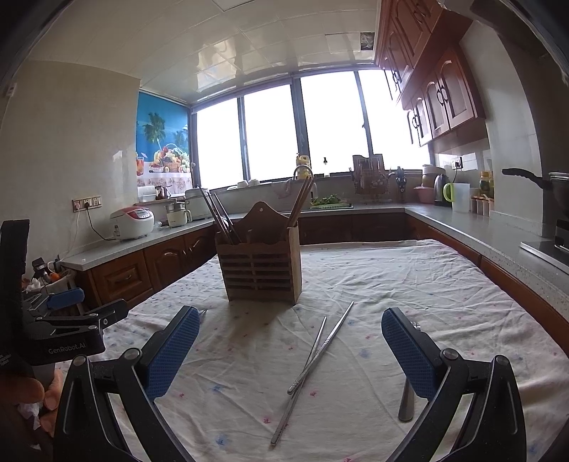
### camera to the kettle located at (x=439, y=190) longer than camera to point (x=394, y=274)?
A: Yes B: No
A

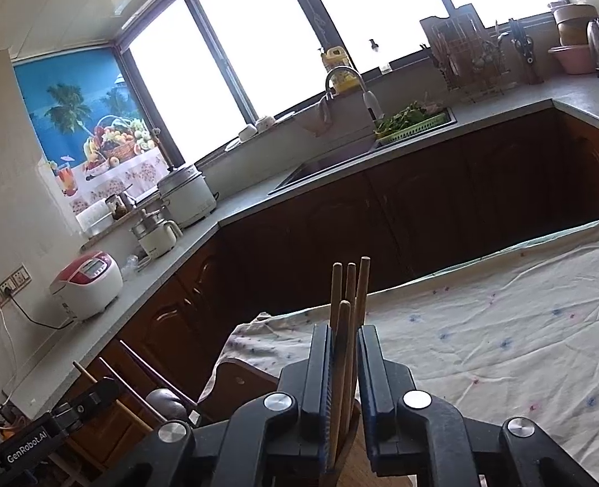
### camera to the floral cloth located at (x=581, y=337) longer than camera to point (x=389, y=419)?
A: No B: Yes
B

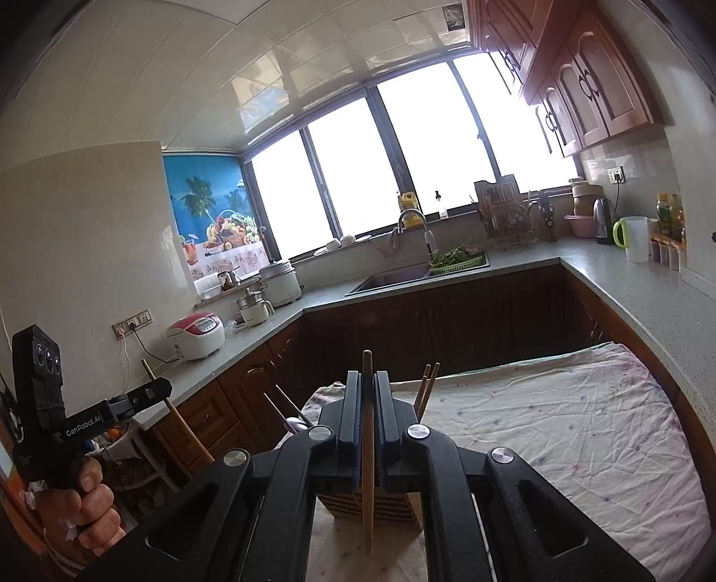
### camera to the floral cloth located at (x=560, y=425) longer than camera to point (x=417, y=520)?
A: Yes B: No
A

